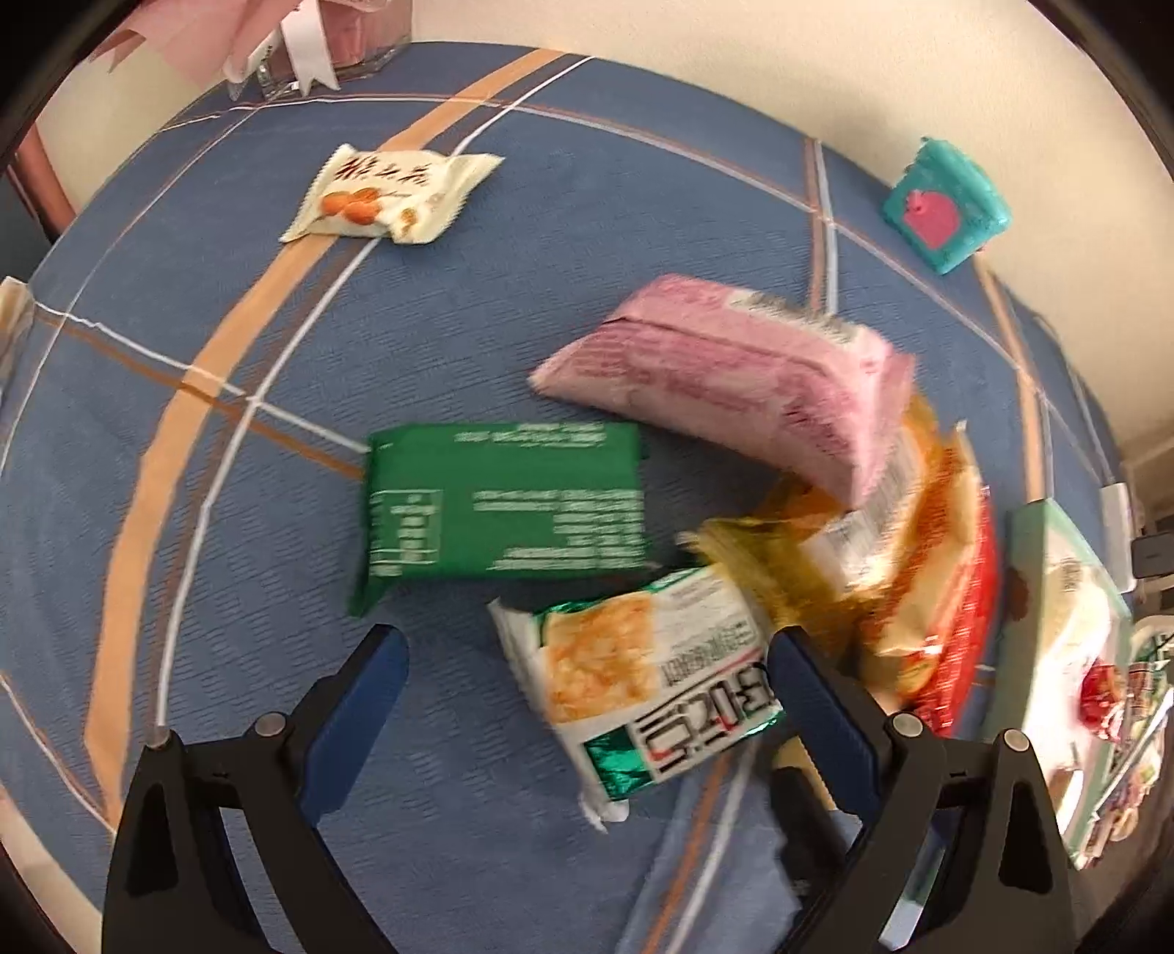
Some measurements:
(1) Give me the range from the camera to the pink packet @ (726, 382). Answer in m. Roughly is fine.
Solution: about 0.11m
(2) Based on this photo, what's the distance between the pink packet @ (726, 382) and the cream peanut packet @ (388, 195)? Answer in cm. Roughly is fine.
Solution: about 15cm
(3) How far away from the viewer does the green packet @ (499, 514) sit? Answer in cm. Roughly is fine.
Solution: about 11cm
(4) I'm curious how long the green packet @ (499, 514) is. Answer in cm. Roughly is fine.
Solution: about 7cm
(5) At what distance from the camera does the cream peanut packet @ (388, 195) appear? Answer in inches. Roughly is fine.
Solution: about 5in
